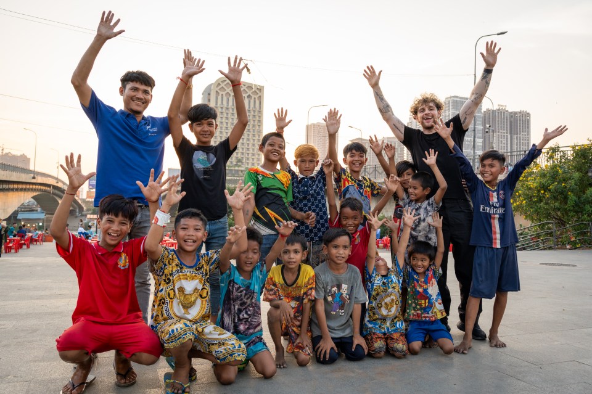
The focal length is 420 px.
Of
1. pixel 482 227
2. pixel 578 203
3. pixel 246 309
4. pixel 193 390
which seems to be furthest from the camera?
pixel 578 203

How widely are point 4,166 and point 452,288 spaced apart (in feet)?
109

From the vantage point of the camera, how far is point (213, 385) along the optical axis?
3010 mm

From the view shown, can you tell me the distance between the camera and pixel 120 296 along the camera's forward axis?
121 inches

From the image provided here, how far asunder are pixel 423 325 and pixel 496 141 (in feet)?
171

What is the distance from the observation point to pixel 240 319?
3.46 m

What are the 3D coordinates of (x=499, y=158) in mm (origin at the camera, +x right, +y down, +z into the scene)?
(2053, -386, 4266)

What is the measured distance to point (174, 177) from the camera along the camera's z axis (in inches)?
127

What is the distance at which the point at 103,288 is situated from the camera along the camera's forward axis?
302 cm

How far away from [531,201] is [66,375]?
1924 cm

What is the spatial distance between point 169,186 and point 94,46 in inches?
50.3

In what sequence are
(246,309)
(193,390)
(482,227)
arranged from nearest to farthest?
(193,390) → (246,309) → (482,227)

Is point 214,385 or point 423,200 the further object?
point 423,200

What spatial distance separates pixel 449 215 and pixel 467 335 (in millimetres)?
1180

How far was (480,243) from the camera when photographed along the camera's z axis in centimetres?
416

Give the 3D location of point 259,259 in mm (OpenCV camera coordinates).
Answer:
(-338, 584, 3955)

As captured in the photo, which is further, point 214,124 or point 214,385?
point 214,124

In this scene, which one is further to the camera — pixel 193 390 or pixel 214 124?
pixel 214 124

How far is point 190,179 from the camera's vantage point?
3.83 m

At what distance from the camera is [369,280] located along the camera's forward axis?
4082 mm

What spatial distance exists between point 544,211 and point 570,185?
1543 mm

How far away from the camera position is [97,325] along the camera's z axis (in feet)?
9.52

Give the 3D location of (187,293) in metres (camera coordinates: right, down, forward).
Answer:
(-0.80, 0.72, 3.13)
